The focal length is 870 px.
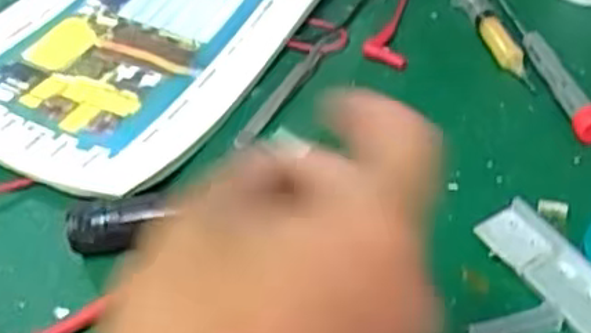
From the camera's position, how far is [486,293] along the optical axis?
45.5cm

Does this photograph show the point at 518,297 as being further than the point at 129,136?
No

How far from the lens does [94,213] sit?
0.492m

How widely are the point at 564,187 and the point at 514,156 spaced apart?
0.122ft

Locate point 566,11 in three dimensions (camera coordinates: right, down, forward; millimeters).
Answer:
(206, -117, 653)

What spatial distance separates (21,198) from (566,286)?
1.061ft

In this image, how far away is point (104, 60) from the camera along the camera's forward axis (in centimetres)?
61.9

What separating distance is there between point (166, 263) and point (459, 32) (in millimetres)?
428

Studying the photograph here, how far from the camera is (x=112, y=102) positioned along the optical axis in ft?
1.922

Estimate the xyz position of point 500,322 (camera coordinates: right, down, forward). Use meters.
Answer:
(0.102, 0.078, 0.431)

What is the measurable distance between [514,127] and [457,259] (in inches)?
4.60

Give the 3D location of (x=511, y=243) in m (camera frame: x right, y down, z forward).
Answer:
(0.117, 0.042, 0.466)

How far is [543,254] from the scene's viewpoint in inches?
18.10

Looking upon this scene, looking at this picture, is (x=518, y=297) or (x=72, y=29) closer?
(x=518, y=297)

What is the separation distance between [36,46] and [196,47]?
11.6cm

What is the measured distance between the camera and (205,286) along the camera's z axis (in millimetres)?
240

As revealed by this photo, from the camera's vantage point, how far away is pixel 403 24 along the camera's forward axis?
64.0 cm

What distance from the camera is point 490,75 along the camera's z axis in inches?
23.07

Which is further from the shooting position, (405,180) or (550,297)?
(550,297)

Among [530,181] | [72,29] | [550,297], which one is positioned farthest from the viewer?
[72,29]

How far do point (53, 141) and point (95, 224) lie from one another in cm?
9.5

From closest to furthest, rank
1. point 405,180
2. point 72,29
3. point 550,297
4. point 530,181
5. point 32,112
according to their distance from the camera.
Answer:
point 405,180, point 550,297, point 530,181, point 32,112, point 72,29

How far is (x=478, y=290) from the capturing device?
45.8 cm
